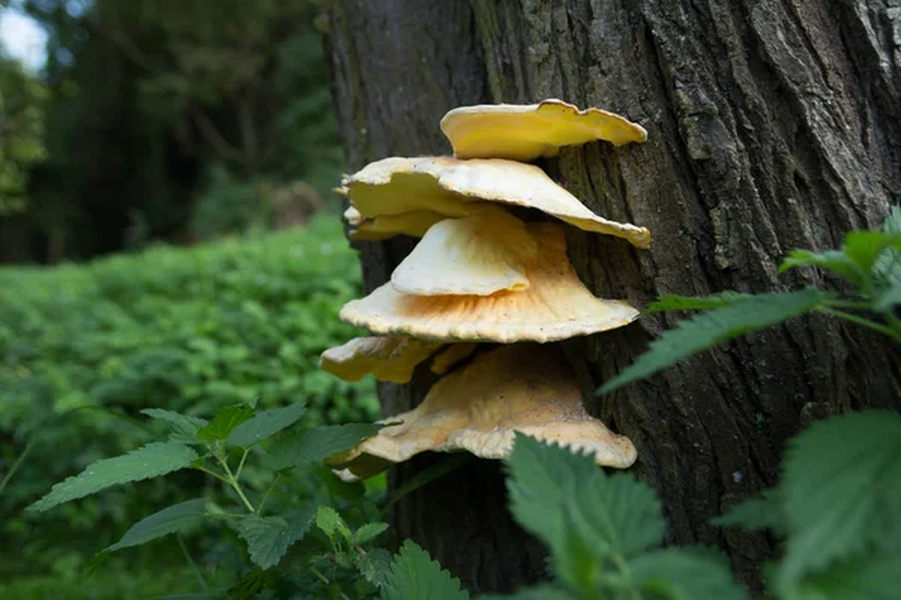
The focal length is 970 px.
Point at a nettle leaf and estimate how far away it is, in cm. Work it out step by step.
Location: (717, 330)
Edges: (599, 390), (831, 294)
Apparent size = √((831 - 599)² + (390 - 294)²) = 251 px
Physical size ≈ 12.4 cm
Depth = focal length × physical size / apparent size = 970 × 12.4 / 251 = 47.9 cm
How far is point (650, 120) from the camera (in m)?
0.679
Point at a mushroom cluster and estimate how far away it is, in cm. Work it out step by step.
Location: (482, 290)
Edges: (458, 449), (509, 107)
Apparent size = √((509 - 458)² + (449 - 107)²) = 346 px
Physical size ≈ 24.3 cm
Depth = focal length × physical size / apparent size = 970 × 24.3 / 346 = 68.1 cm
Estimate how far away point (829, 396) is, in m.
0.631
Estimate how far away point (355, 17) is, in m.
0.938
